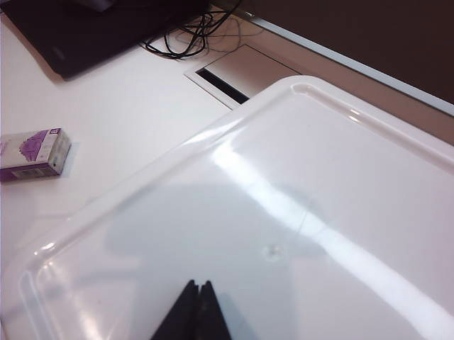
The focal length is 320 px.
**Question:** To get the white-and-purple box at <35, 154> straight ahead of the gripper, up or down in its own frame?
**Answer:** Shift down.

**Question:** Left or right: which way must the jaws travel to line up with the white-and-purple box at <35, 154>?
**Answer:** The answer is left.

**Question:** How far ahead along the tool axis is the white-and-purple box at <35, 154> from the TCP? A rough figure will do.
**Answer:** 24 cm or so.

